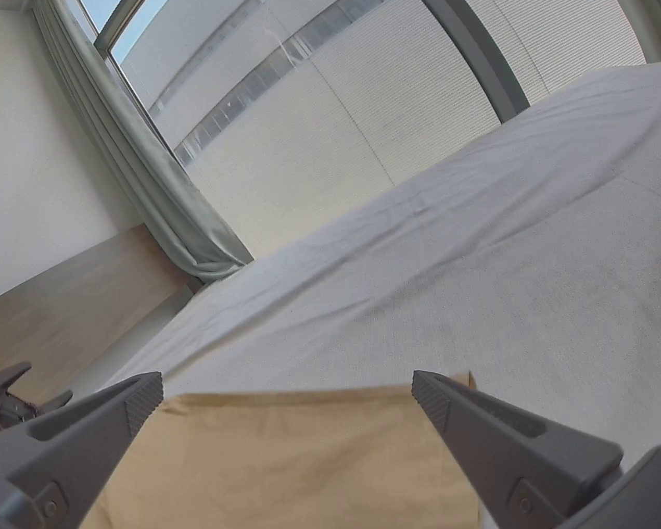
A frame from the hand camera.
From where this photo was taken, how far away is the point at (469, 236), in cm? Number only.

35.3

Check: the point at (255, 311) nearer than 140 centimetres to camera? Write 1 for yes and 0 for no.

1

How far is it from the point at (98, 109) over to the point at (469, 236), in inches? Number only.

65.0

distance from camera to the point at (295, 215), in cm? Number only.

121.0

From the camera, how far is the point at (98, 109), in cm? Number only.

92.2

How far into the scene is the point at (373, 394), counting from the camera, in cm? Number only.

22.0

